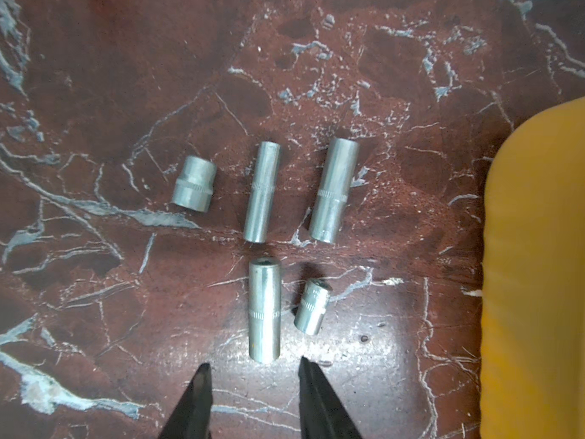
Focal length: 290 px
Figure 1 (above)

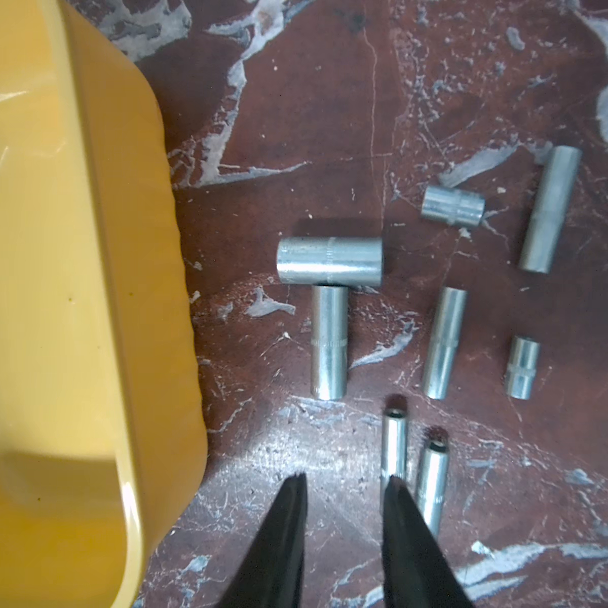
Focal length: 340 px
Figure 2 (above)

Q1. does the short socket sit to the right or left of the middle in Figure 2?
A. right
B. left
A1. A. right

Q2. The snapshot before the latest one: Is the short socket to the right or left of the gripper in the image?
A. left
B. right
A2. A. left

